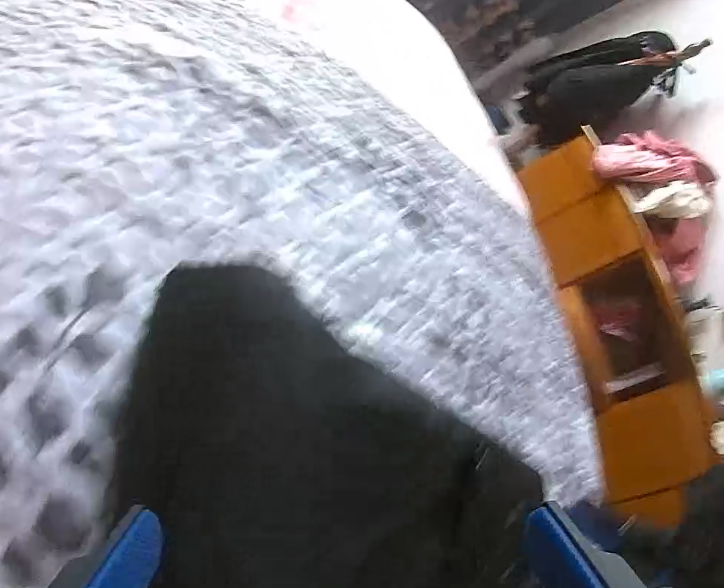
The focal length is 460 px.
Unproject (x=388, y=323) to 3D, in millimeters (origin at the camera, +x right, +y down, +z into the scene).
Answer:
(23, 25, 391)

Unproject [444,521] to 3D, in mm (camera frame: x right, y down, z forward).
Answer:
(43, 111, 205)

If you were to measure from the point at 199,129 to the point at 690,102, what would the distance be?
3.11 metres

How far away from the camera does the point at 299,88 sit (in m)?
0.47

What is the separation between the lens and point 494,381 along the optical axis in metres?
0.49

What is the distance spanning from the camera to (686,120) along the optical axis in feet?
7.20

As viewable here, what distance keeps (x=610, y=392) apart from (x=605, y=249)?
0.66m

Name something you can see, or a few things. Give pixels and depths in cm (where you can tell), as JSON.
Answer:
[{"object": "grey quilted bedspread", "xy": [46, 167], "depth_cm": 21.9}, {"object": "black pants", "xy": [315, 465]}]

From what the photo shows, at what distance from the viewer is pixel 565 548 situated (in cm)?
8.5

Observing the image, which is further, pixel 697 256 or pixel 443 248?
pixel 697 256

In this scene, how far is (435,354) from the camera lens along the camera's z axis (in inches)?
16.62

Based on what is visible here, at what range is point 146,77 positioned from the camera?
311 millimetres

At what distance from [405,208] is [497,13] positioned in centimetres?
322.3

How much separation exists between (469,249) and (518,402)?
8.15 inches

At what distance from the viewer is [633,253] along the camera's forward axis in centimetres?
182.3

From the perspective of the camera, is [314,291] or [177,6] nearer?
[314,291]

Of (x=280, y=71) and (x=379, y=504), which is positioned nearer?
(x=379, y=504)

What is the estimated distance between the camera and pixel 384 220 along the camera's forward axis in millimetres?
459
